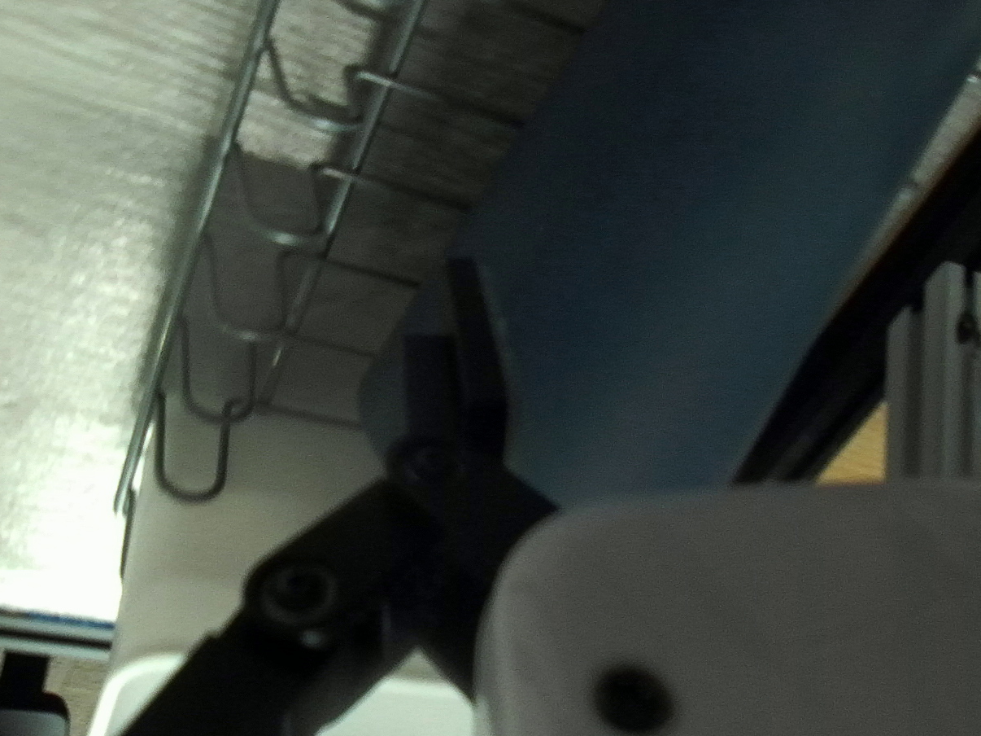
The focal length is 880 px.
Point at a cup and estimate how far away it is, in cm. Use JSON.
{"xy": [700, 167], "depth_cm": 17.6}
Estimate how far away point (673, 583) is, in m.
0.076
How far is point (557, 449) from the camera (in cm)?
19.0
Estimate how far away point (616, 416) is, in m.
0.187
